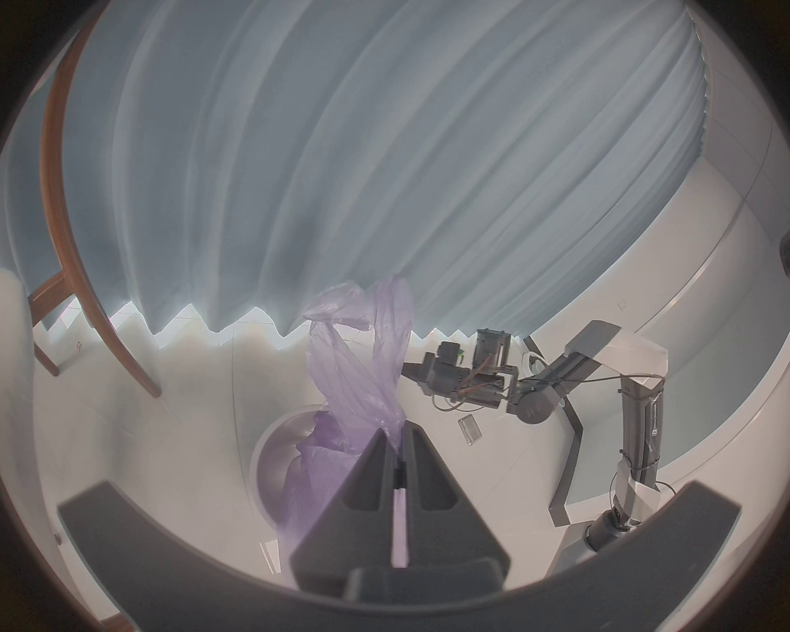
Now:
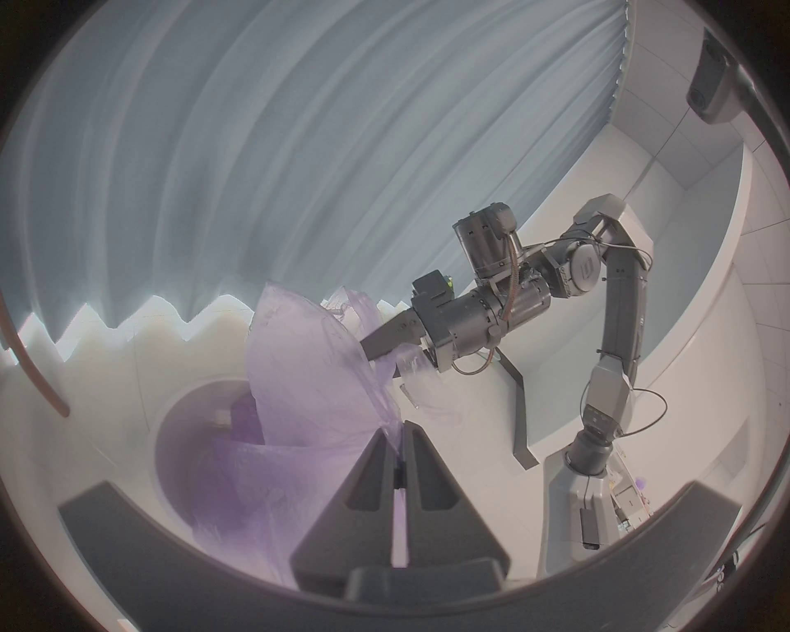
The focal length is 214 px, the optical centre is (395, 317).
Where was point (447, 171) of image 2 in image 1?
[540, 220]
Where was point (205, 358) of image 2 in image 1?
[294, 368]
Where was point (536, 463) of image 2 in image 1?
[567, 523]
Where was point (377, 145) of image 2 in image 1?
[474, 197]
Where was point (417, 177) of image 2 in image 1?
[509, 227]
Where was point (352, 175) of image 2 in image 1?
[448, 223]
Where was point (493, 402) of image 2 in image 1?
[545, 451]
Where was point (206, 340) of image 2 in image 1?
[296, 352]
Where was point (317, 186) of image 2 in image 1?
[415, 236]
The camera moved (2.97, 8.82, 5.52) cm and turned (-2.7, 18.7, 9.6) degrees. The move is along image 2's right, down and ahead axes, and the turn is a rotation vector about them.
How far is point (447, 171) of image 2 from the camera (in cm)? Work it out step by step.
Same point in image 1: (540, 220)
Lens distortion: too large to triangulate
Estimated depth ≈ 65.4 cm
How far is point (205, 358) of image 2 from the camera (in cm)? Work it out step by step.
Same point in image 1: (294, 368)
Lens distortion: too large to triangulate
Estimated depth ≈ 42.9 cm
